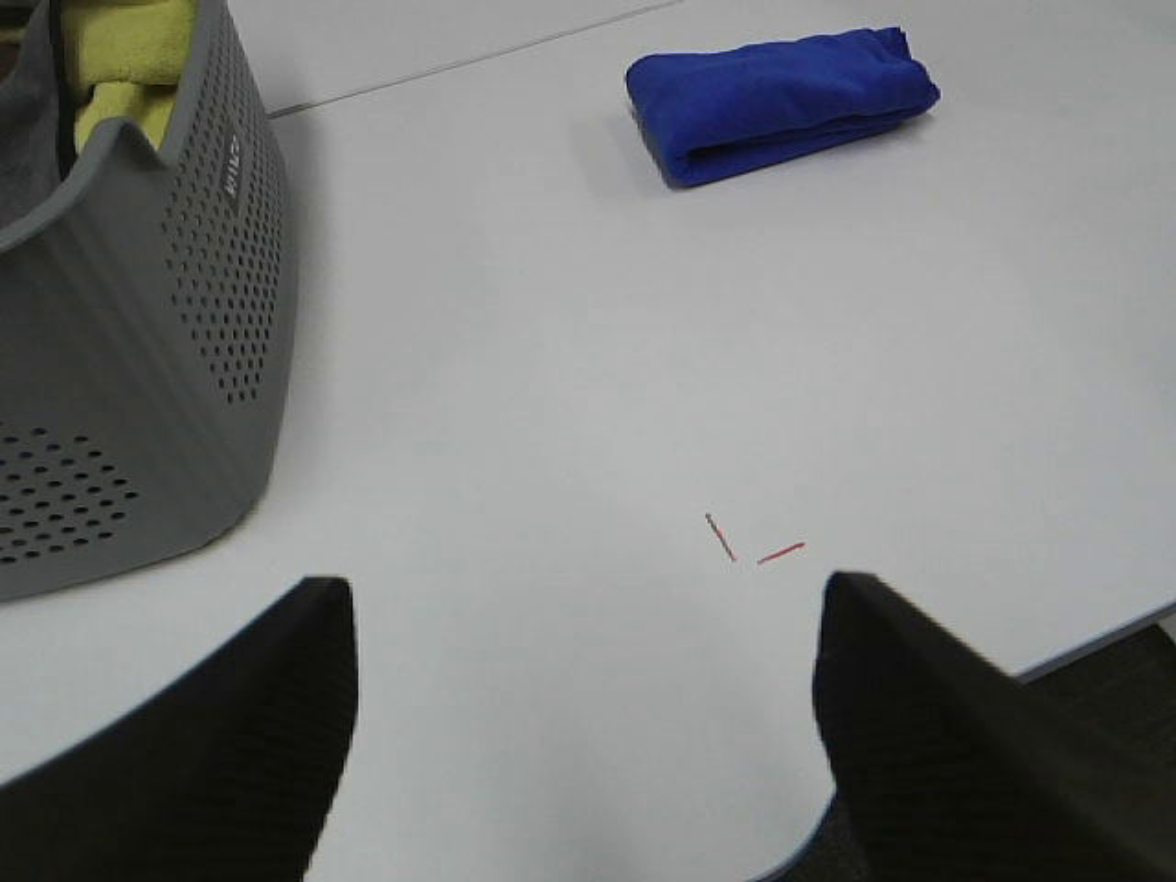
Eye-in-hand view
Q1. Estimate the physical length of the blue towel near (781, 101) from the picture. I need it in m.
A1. 0.17 meters end to end.

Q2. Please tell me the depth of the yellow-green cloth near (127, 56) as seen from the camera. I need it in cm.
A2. About 46 centimeters from the camera.

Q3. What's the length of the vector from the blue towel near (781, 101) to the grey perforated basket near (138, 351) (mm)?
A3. Roughly 396 millimeters.

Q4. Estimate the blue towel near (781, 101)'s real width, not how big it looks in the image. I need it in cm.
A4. I'd say 7 centimeters.

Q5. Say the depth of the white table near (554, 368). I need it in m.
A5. 0.49 meters or so.

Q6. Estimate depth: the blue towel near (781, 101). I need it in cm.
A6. Somewhere near 56 centimeters.

